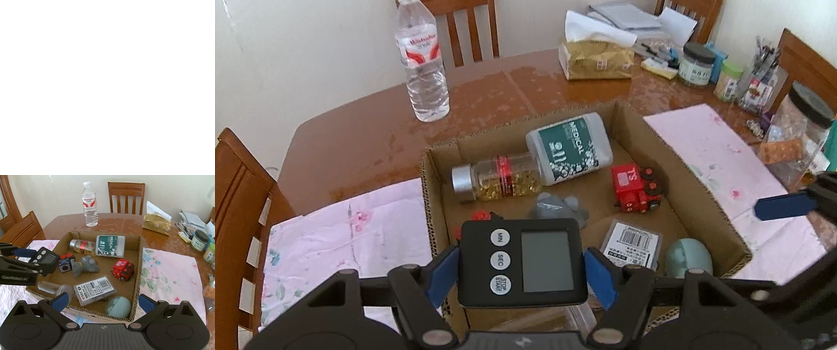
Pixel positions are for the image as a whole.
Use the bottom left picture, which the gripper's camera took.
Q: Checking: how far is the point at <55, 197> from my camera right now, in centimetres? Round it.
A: 116 cm
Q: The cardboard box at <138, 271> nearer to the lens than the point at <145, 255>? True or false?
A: True
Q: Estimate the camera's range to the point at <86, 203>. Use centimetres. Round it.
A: 42 cm
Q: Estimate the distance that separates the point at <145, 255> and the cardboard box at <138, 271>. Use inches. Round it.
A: 6 in
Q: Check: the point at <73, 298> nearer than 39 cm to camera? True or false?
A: True
